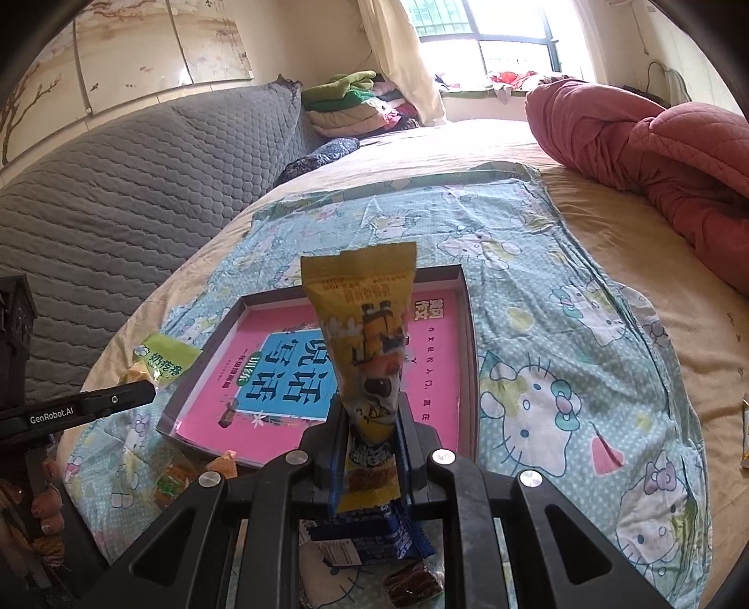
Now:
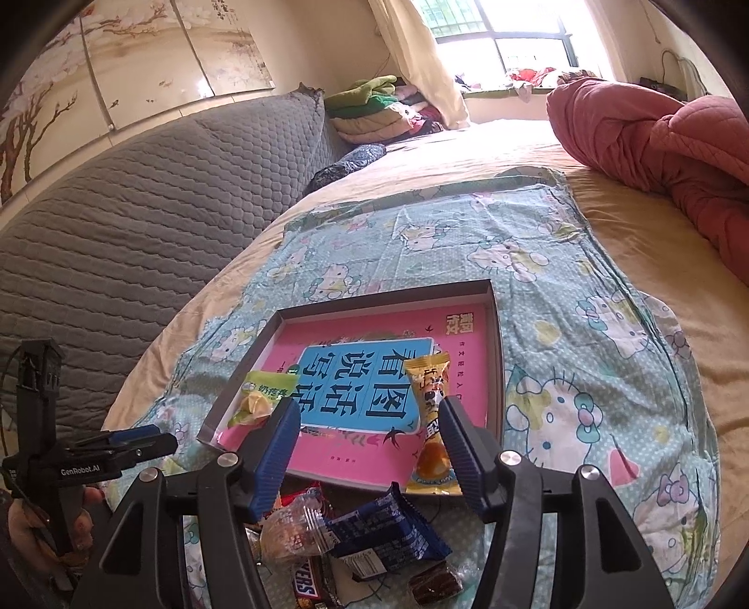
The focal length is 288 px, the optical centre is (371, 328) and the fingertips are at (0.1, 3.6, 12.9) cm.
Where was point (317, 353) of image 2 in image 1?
[280, 340]
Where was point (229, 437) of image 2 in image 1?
[187, 427]
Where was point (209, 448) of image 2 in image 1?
[169, 439]
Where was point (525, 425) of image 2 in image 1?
[501, 412]
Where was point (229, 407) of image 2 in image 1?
[189, 397]
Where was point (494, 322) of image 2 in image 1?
[465, 308]
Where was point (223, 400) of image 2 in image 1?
[183, 389]
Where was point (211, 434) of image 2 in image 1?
[171, 424]
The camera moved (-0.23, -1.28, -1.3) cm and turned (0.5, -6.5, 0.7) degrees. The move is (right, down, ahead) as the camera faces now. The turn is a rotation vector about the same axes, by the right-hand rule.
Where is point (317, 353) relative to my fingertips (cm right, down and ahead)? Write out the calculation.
In image 1: (280, 340)
Lens distortion: small
Without the rotation = (280, 340) rotated by (-0.5, 6.5, -0.7) degrees = (315, 343)
Shift in y = 343 - 353 = -10 px
Pixels from centre = 343 - 328 = 15 px
Depth = (focal length * move down - pixels from centre * move ahead) / shift = (288 * (-1.28) - 15 * (-1.3)) / (-10) = (-368.64 - (-19.5)) / (-10) = -349.14 / (-10) = 34.9 cm
Right of the camera: about -6.7 cm
Down from the camera: about 3.1 cm
From the fingertips = (right, down, depth) - fingertips = (-6.7, 3.1, 34.9) - (0.1, 3.6, 12.9) = (-6.8, -0.5, 22.0) cm
Would the fingertips close on that exact spot? no
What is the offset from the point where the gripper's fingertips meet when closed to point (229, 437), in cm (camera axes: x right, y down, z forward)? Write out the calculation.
In image 1: (187, 427)
Lens distortion: too large to triangulate
Depth: about 28.4 cm
Right of the camera: about -16.3 cm
Down from the camera: about 12.5 cm
From the fingertips = (right, down, depth) - fingertips = (-16.3, 12.5, 28.4) - (0.1, 3.6, 12.9) = (-16.4, 8.9, 15.5) cm
Would the fingertips close on that exact spot? no
